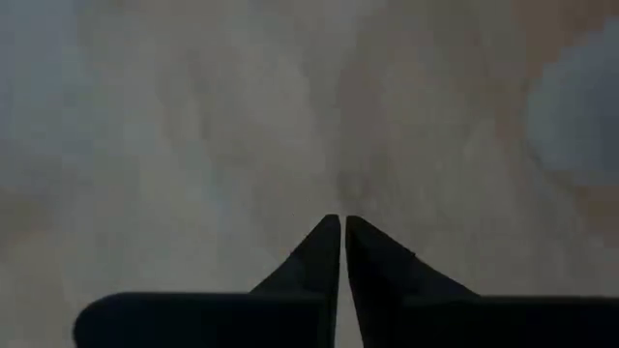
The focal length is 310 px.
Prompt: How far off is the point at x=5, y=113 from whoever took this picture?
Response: 20.0 centimeters

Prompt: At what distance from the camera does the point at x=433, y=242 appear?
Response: 16.5 centimeters

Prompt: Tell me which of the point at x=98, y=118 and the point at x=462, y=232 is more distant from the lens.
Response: the point at x=98, y=118

